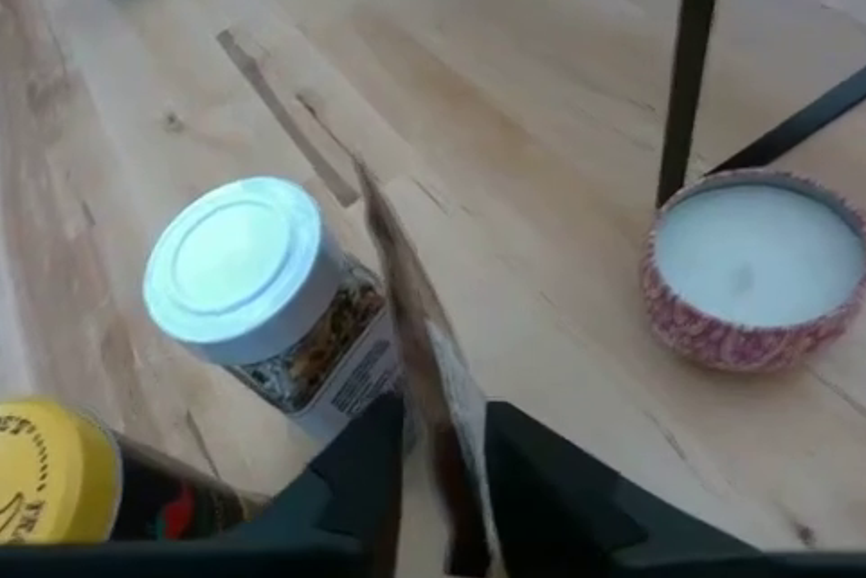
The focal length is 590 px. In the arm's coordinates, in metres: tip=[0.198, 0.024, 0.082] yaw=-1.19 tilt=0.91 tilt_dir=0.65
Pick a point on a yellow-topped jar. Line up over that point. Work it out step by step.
Yellow-topped jar: pixel (35, 478)
Going straight down, the gripper lands at: (517, 515)
Offset right in the picture: about -0.079 m
Offset up in the picture: about -0.009 m (as if seen from straight overhead; perspective puts the point's pixel above the landing spot)
Picture right, in the arm's axes = (cos(yaw), sin(yaw)) = (cos(-1.19), sin(-1.19)) = (0.372, -0.928)
Picture up, in the arm's axes = (-sin(yaw), cos(yaw)) = (0.928, 0.372)
Move = offset right * picture right + offset up * picture up = -0.079 * (0.372, -0.928) + (-0.009) * (0.928, 0.372) = (-0.038, 0.070) m
Target = tip + move = (0.198, 0.024) + (-0.038, 0.070) = (0.160, 0.094) m
Distance to move = sqrt((-0.038)^2 + 0.070^2) = 0.080 m
Lined up before moving (within 0.02 m)? 0.080 >= 0.02, so no
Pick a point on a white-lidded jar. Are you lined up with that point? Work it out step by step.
White-lidded jar: pixel (263, 298)
Going straight down, the gripper lands at: (517, 515)
Offset right in the picture: about -0.035 m
Offset up in the picture: about 0.026 m
Picture right, in the arm's axes = (cos(yaw), sin(yaw)) = (cos(-1.19), sin(-1.19)) = (0.372, -0.928)
Picture up, in the arm's axes = (-sin(yaw), cos(yaw)) = (0.928, 0.372)
Move = offset right * picture right + offset up * picture up = -0.035 * (0.372, -0.928) + 0.026 * (0.928, 0.372) = (0.011, 0.042) m
Target = tip + move = (0.198, 0.024) + (0.011, 0.042) = (0.209, 0.066) m
Distance to move = sqrt(0.011^2 + 0.042^2) = 0.043 m
Lined up (within 0.02 m)? 0.043 >= 0.02, so no
